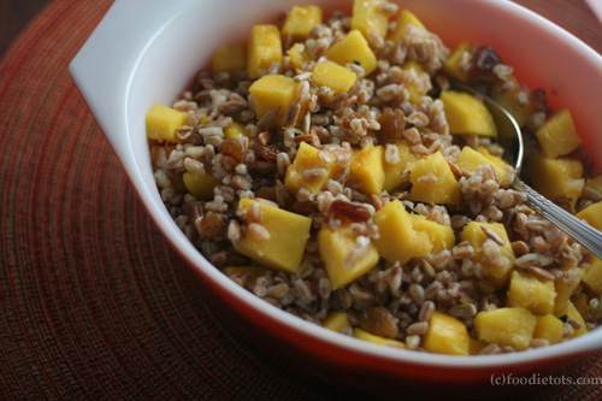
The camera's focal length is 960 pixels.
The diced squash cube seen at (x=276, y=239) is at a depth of 27.4 cm.
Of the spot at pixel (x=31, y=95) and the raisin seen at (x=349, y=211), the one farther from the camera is the spot at pixel (x=31, y=95).
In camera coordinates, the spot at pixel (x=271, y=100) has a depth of 30.1 cm.
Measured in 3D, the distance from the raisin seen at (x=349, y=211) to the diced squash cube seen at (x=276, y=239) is 2.3 cm.
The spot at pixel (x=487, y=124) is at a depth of 32.7 cm.
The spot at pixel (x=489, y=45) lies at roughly 33.9 cm from the camera.
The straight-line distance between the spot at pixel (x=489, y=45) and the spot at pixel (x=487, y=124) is 3.2 cm.
